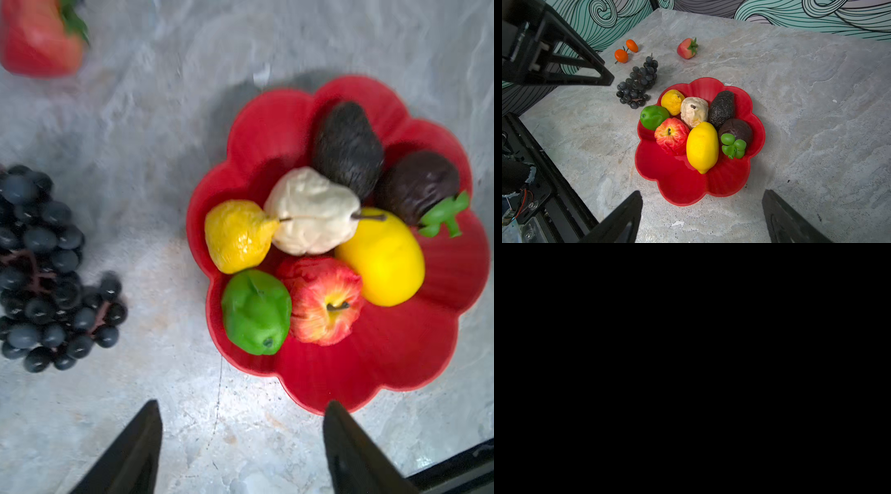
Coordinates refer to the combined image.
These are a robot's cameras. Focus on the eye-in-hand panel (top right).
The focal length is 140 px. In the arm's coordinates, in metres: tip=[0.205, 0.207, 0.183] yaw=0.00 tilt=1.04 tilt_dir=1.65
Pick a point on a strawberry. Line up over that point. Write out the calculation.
Strawberry: pixel (686, 48)
Where the gripper would land: (713, 208)
Error right in the picture ~ -0.064 m
Error up in the picture ~ 0.404 m
Picture right, in the arm's axes = (cos(yaw), sin(yaw)) = (cos(0.00), sin(0.00)) = (1.000, 0.000)
Picture up, in the arm's axes = (-sin(yaw), cos(yaw)) = (0.000, 1.000)
Move = error right * picture right + error up * picture up = -0.064 * (1.000, 0.000) + 0.404 * (0.000, 1.000) = (-0.064, 0.404) m
Target = tip + move = (0.205, 0.207) + (-0.064, 0.404) = (0.141, 0.611) m
Distance to move = sqrt((-0.064)**2 + 0.404**2) = 0.409 m
Lined up before the move (within 0.02 m)? 0.409 >= 0.02, so no
